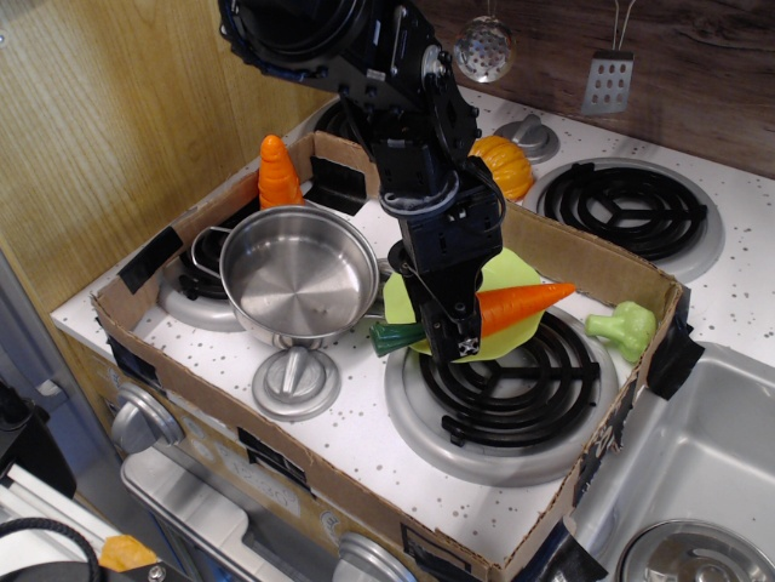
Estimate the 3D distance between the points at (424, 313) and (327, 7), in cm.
18.5
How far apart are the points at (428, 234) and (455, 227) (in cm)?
1.4
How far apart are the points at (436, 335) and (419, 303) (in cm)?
5.7
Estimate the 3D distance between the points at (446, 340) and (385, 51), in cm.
16.1
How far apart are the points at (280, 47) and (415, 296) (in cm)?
21.6
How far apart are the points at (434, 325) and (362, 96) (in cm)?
12.8
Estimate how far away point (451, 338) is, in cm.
38.6
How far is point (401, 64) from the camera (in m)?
0.28
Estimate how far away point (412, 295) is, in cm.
42.9
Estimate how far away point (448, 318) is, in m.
0.38
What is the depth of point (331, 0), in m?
0.23
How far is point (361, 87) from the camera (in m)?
0.28
